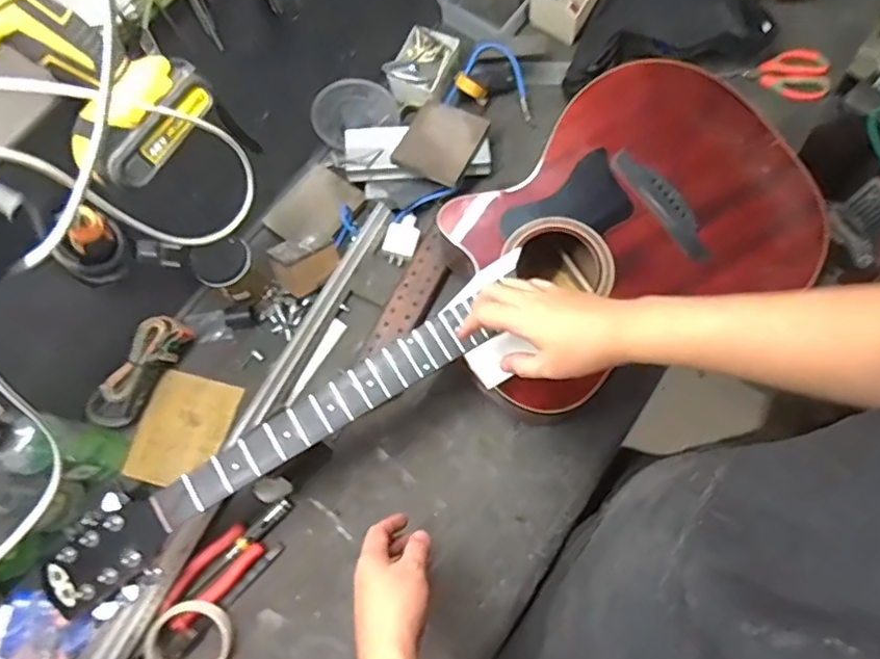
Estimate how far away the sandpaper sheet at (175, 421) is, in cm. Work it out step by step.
Edge pixels: (203, 377), (159, 486)
Physical span ≈ 15.1 cm
Span in pixels = √((203 − 159)² + (486 − 377)²) = 118 px
Focal length ≈ 600 px
Distance from the camera = focal length × physical span ÷ span in pixels = 600 × 15.1 ÷ 118 = 76.8 cm
